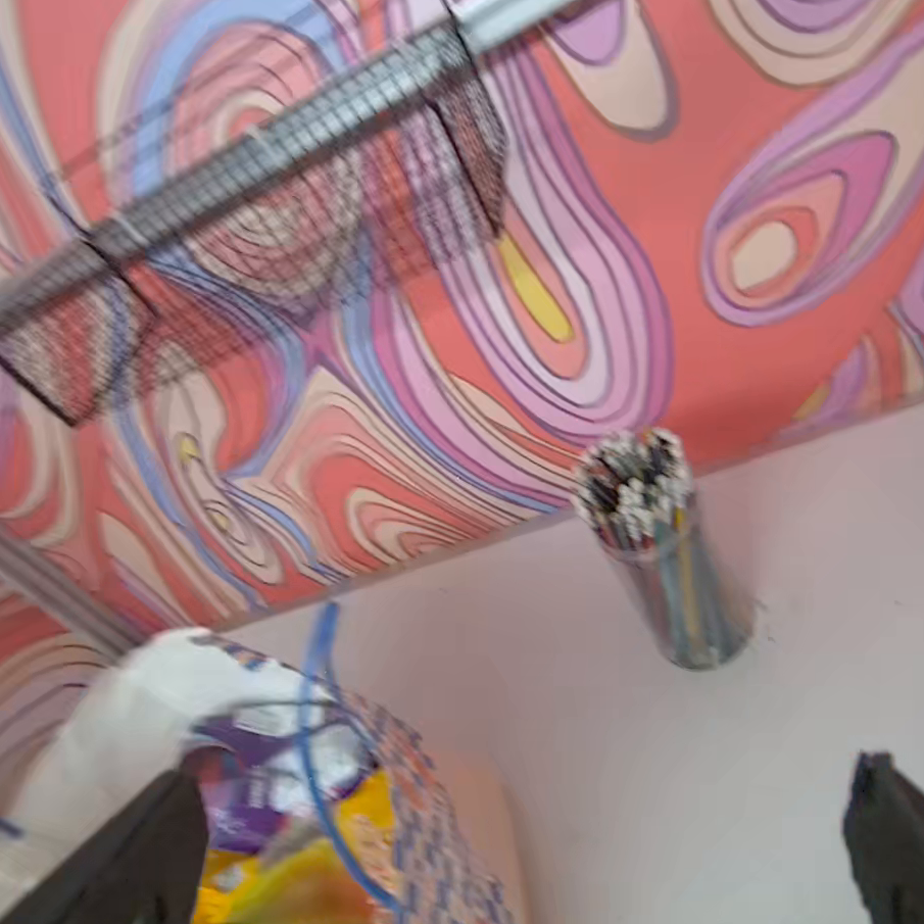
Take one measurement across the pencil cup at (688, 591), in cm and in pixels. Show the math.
Real size ~ 7.0 cm
Opposite edges: (642, 616), (723, 573)
Size in the image = sqrt((723 - 642)**2 + (616 - 573)**2) = 92 px
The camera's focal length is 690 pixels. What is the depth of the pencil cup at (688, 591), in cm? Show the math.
Depth = focal length * real size / size in the image = 690 * 7.0 / 92 = 52.5 cm
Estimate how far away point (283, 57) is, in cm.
53.9
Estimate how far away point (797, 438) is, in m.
0.690
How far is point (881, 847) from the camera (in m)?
0.086
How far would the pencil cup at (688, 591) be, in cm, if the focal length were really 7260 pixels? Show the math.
Depth = focal length * real size / size in the image = 7260 * 7.0 / 92 = 552.4 cm
